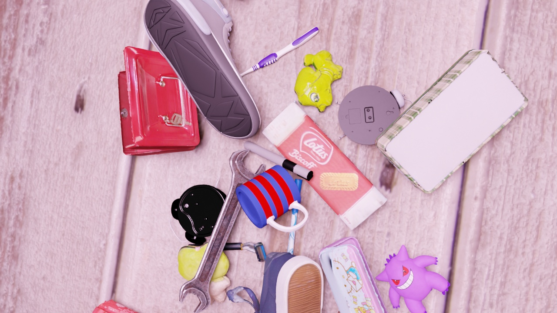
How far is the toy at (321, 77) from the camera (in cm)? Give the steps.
Edge pixels: (326, 50), (306, 105)
Real span ~ 9.8 cm
Apparent span = sqrt((326 - 306)**2 + (105 - 50)**2) = 59 px
Focal length ~ 400 px
Distance from the camera = focal length * real span / apparent span = 400 * 9.8 / 59 = 66.4 cm
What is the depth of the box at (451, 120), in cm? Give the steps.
Edge pixels: (399, 170), (503, 70)
Real span ~ 21.6 cm
Apparent span = sqrt((503 - 399)**2 + (170 - 70)**2) = 144 px
Distance from the camera = focal length * real span / apparent span = 400 * 21.6 / 144 = 60.0 cm
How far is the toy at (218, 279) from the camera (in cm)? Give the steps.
Edge pixels: (182, 247), (222, 301)
Real span ~ 11.6 cm
Apparent span = sqrt((222 - 182)**2 + (301 - 247)**2) = 67 px
Distance from the camera = focal length * real span / apparent span = 400 * 11.6 / 67 = 69.3 cm
